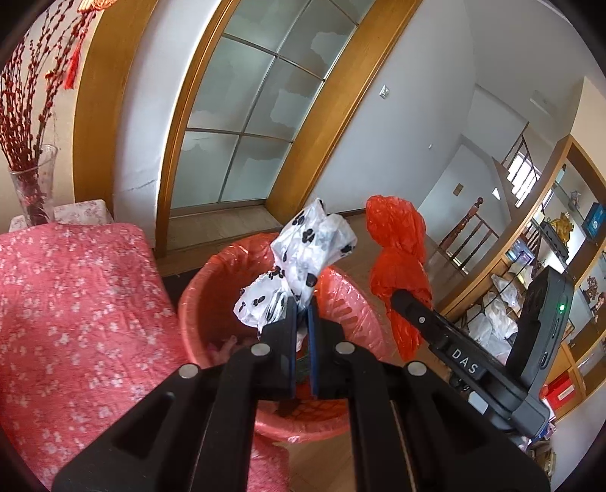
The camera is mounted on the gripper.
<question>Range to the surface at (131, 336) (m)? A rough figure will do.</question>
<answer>0.17 metres</answer>
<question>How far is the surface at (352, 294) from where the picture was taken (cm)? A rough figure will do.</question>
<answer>37 centimetres</answer>
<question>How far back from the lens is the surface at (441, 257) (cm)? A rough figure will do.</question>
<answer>326 centimetres</answer>
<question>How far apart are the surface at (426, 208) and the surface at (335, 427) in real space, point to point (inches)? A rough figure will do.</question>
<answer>208 inches</answer>
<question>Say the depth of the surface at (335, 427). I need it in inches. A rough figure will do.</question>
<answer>7 inches</answer>
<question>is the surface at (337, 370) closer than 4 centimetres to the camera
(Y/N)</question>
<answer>N</answer>
